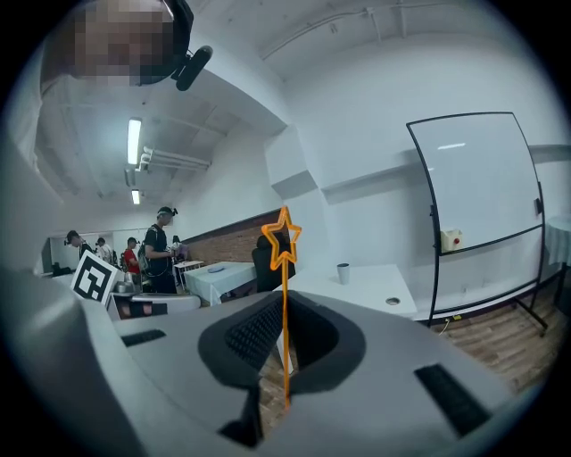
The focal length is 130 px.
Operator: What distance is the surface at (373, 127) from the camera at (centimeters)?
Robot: 85.3 centimeters
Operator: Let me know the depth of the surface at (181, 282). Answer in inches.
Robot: 120.4 inches
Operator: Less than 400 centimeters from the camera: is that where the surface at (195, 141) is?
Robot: yes
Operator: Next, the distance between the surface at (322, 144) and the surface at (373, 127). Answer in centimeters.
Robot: 47.2 centimeters
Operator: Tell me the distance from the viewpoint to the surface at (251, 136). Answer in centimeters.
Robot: 171.3 centimeters
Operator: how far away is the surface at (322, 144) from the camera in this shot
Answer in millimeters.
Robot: 1121 millimeters
